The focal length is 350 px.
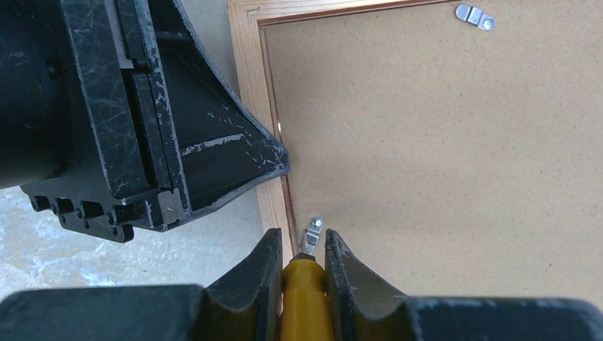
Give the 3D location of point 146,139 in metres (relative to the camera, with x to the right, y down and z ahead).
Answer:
(-0.044, -0.009, 0.099)

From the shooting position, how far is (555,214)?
0.198m

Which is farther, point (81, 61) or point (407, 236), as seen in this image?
point (407, 236)

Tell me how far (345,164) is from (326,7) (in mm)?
81

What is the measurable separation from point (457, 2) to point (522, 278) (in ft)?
0.543

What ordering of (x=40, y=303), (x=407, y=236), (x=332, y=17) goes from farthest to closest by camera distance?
(x=407, y=236) > (x=332, y=17) > (x=40, y=303)

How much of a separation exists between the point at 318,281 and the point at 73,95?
0.088 meters

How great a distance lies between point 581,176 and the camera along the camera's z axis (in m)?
0.194

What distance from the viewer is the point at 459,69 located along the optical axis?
0.602 ft

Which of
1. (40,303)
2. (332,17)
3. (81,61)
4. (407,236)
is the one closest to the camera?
(40,303)

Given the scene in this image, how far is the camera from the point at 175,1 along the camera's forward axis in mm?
114

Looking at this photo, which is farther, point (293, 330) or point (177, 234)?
point (177, 234)

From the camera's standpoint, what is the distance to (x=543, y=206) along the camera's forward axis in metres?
0.197

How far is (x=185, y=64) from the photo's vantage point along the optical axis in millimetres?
129

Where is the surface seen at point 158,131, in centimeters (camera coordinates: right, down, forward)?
(-4.2, -1.1, 10.1)

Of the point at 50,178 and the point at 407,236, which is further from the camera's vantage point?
the point at 407,236

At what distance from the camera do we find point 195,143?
0.131m

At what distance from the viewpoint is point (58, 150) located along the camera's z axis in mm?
94

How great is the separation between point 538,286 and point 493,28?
0.156 meters

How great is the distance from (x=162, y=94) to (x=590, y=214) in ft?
0.785

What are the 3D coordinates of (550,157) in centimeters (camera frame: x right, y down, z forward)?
(14.3, -0.7, 19.2)

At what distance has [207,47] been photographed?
0.620 feet

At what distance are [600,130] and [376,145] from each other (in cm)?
12.9
